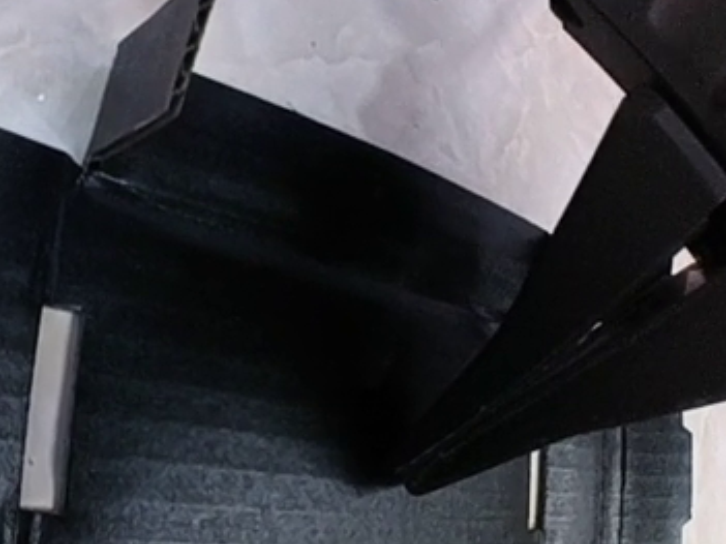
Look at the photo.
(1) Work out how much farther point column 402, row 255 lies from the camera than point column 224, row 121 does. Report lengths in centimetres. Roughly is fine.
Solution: 3
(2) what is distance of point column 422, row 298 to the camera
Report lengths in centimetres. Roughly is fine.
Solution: 16
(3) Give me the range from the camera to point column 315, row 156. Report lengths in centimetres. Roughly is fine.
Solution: 14
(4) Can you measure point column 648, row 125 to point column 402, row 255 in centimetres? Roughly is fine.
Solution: 7
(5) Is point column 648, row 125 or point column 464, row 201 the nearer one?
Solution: point column 648, row 125
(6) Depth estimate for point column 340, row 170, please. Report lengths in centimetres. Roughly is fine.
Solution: 14
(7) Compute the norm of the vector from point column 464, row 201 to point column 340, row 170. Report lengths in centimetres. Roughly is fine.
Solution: 4
